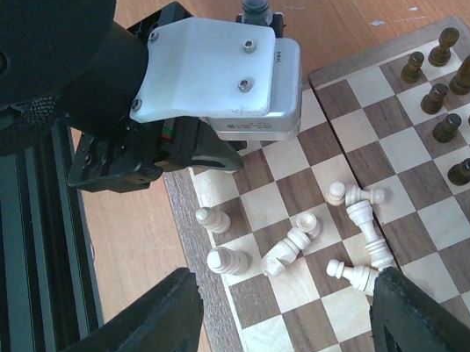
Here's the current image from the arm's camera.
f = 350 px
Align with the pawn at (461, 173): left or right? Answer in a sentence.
For alignment with the pawn at (461, 173), the direction of travel is right.
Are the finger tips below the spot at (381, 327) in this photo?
No.
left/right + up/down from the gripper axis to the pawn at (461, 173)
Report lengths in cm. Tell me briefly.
Move 12.1 centimeters to the right and 3.6 centimeters down.
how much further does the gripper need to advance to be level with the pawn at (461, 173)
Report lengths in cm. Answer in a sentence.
The pawn at (461, 173) lies ahead of the gripper tips, along the gripper axis, by 14.1 centimeters.
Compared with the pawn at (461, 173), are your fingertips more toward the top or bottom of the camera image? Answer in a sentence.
The fingertips are closer to the bottom edge than the pawn at (461, 173).
